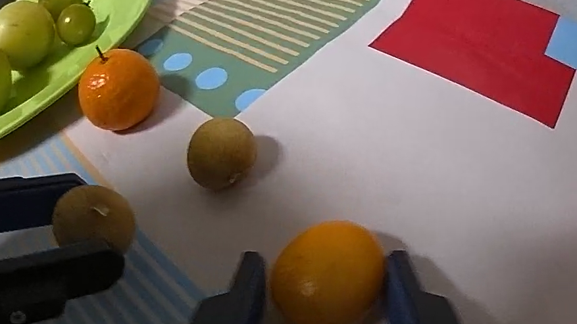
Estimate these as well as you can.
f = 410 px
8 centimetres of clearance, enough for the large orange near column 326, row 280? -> Yes.
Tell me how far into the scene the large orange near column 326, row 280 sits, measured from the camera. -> Roughly 10.2 centimetres.
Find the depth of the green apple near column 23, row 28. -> Roughly 19.6 centimetres.
